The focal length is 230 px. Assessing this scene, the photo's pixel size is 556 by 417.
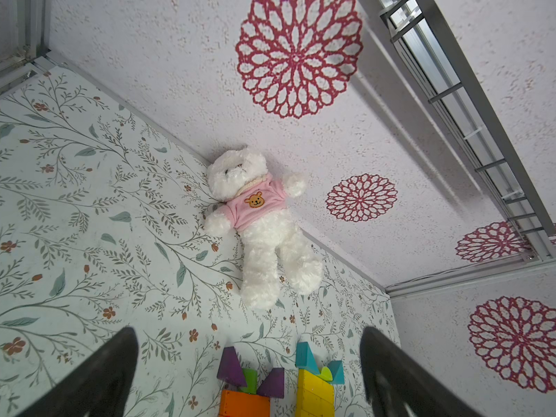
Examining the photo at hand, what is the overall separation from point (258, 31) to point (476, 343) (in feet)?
3.047

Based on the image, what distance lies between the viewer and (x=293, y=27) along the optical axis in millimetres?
372

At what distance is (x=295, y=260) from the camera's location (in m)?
0.452

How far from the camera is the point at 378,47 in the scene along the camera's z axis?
39.1 centimetres

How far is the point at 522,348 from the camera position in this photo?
672 mm

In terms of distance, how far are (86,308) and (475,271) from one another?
97.0 cm

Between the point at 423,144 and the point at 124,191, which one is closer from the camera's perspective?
the point at 124,191

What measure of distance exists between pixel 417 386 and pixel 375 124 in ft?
1.600

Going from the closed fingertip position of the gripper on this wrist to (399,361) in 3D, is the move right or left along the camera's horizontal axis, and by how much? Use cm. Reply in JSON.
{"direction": "right", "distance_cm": 4.7}

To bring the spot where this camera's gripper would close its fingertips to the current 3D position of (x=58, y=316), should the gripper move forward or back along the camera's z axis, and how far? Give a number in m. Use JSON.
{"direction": "forward", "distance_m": 0.153}

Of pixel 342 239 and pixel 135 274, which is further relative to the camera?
pixel 342 239

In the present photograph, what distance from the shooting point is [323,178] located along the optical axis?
58.7 centimetres

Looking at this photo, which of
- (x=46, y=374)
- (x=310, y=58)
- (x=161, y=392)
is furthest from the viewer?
(x=310, y=58)

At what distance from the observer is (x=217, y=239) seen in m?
0.459

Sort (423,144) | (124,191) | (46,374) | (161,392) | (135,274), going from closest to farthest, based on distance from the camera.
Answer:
(161,392) → (46,374) → (135,274) → (124,191) → (423,144)

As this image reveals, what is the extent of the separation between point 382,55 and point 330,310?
1.700 feet

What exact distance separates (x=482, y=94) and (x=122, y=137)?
1.749 ft

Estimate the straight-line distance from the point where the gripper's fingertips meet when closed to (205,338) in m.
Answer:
0.322

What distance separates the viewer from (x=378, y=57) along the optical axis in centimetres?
40.1

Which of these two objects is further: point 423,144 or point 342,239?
point 342,239

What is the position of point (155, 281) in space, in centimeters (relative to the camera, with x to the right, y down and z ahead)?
(-19.2, 10.7, 34.3)

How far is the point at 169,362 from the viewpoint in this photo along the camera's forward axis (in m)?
0.085

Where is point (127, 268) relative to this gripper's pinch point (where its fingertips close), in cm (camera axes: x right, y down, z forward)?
(-21.3, 3.4, 22.8)

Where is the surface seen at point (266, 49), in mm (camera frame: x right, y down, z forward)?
(-22, -254, 395)

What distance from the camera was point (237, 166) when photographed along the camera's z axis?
1.487 ft

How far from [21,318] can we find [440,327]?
1.000 meters

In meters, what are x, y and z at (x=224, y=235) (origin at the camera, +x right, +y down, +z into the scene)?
(-0.110, 0.050, 0.457)
